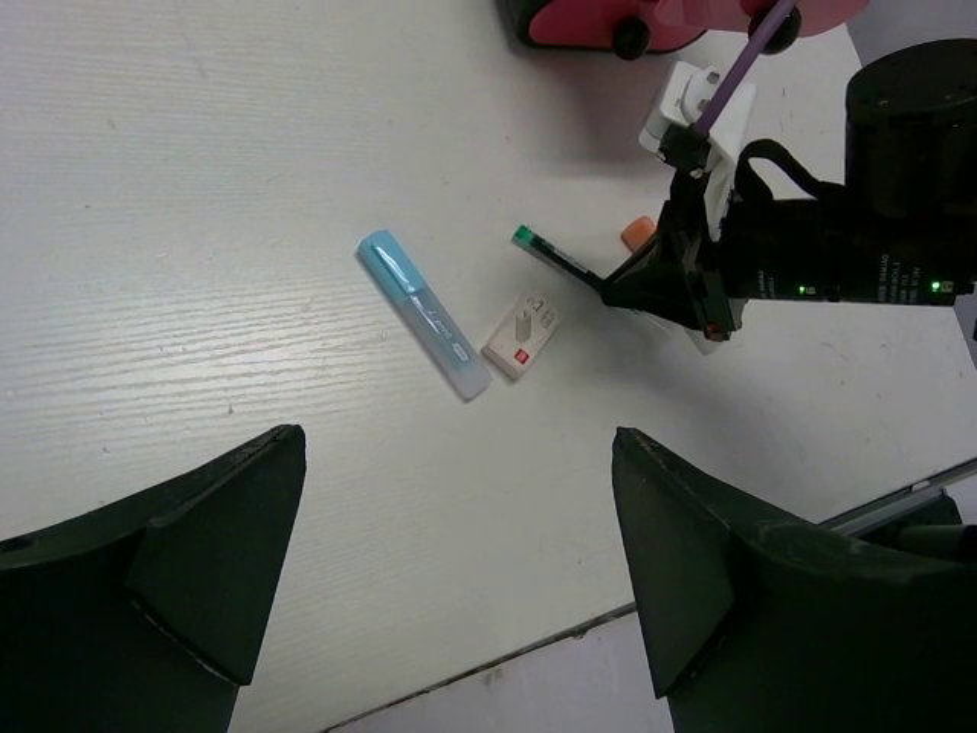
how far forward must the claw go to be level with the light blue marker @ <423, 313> 18.0 centimeters
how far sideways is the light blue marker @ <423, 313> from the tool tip 2.9 centimeters to the left
